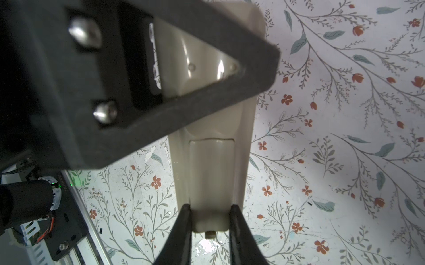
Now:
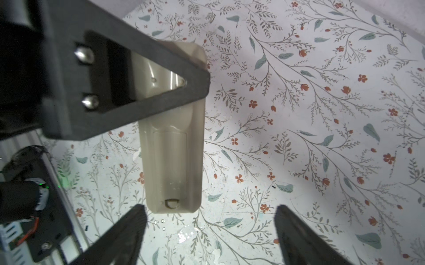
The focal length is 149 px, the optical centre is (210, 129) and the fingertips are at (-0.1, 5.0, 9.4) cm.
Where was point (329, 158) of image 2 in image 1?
[386, 172]
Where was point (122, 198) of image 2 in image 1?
[135, 202]
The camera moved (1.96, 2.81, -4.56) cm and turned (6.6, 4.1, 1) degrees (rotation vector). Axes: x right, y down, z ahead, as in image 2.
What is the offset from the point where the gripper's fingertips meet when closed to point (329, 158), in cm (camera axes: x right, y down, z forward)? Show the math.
Match in image 1: (386, 172)
Lens distortion: small
Corrected for the turn = (386, 172) rotated by (-6.6, -4.1, -1) degrees = (369, 184)
Disparity in x = 369 - 329 = 40 px
Pixels from centre = 369 - 210 = 159 px
Depth = (focal length * move right - pixels from centre * move ahead) / disparity = (149 * 1.96 - 159 * (-4.56)) / 40 = (292.04 - (-725.04)) / 40 = 1017.08 / 40 = 25.4 cm
Right of the camera ≈ 20.3 cm
Down from the camera ≈ 4.7 cm
Offset = (right, down, depth) - fingertips = (20.3, 4.7, 25.4) - (-0.1, 5.0, 9.4) = (20.4, -0.3, 16.0) cm
Would closing now pinch that exact spot? no
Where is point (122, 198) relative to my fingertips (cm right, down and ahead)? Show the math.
Match in image 1: (135, 202)
Lens distortion: small
Corrected for the turn = (135, 202) rotated by (-6.6, -4.1, -1) degrees = (117, 230)
Disparity in y = 230 - 198 = 32 px
Pixels from centre = 230 - 129 = 101 px
Depth = (focal length * move down - pixels from centre * move ahead) / disparity = (149 * 2.81 - 101 * (-4.56)) / 32 = (418.69 - (-460.56)) / 32 = 879.25 / 32 = 27.5 cm
Right of the camera ≈ -16.5 cm
Down from the camera ≈ 12.1 cm
Offset = (right, down, depth) - fingertips = (-16.5, 12.1, 27.5) - (-0.1, 5.0, 9.4) = (-16.4, 7.1, 18.1) cm
Would closing now pinch that exact spot? no
